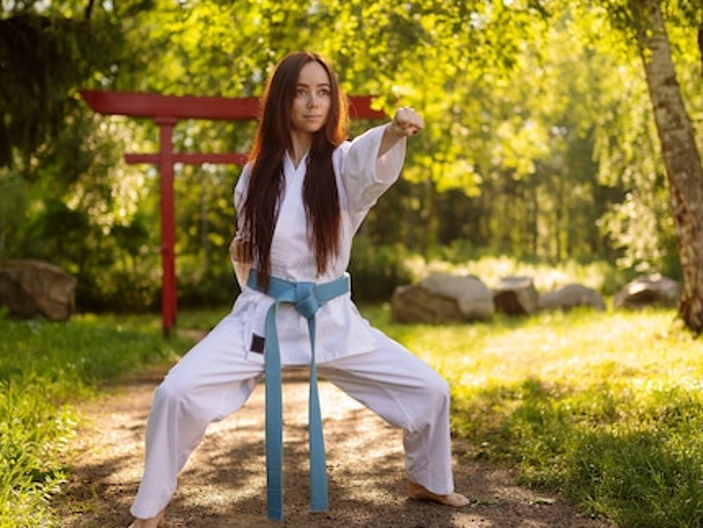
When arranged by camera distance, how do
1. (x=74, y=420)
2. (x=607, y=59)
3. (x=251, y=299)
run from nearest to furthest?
1. (x=251, y=299)
2. (x=74, y=420)
3. (x=607, y=59)

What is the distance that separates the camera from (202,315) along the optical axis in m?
17.2

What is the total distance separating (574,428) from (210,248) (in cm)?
1811

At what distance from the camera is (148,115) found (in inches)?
475

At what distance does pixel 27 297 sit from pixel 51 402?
20.6 feet

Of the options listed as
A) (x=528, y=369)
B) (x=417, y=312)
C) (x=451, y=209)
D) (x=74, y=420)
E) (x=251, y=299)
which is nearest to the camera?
(x=251, y=299)

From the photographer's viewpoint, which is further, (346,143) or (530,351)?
(530,351)

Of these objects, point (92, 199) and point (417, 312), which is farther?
point (92, 199)

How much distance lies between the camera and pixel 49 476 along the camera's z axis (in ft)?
15.2

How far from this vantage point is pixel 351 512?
4139 millimetres

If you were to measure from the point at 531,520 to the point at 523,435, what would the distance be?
4.53 feet

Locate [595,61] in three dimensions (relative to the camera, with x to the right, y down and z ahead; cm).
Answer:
(646, -536, 2426)

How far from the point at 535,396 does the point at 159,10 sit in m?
10.9

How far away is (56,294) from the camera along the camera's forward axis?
1256 centimetres

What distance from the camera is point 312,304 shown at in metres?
3.93

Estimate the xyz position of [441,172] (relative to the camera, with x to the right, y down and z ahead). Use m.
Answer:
(1.52, -1.53, 15.49)

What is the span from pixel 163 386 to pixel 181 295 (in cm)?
1597

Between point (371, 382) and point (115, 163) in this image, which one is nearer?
point (371, 382)

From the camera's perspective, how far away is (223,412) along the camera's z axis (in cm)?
372

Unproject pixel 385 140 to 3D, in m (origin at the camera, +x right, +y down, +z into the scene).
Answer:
(0.15, -0.52, 3.88)

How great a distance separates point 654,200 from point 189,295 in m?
9.65

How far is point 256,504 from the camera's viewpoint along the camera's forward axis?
14.1 feet

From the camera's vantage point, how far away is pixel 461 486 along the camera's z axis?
462cm
